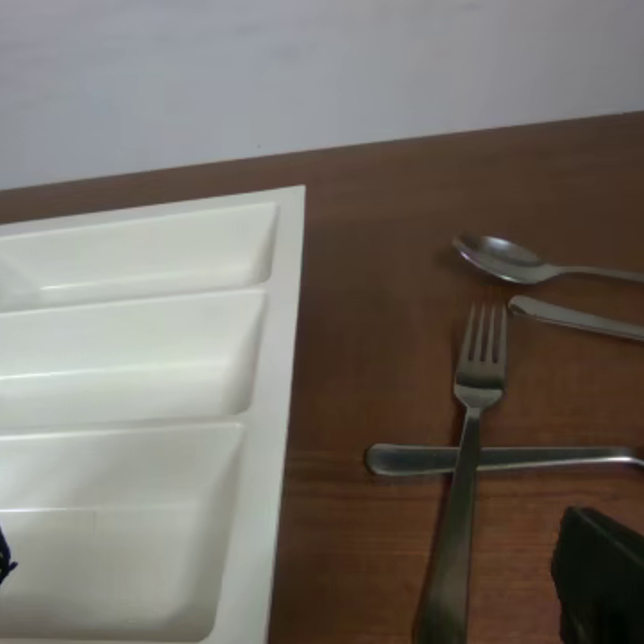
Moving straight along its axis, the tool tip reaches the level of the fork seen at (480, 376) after 219 millimeters.
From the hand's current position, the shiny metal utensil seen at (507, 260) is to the right.
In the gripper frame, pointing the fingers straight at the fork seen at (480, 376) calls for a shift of 117 millimeters right and 97 millimeters down.
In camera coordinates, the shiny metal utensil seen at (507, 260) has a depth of 394 millimeters.
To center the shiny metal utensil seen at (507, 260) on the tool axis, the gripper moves 156 millimeters right and 55 millimeters down.
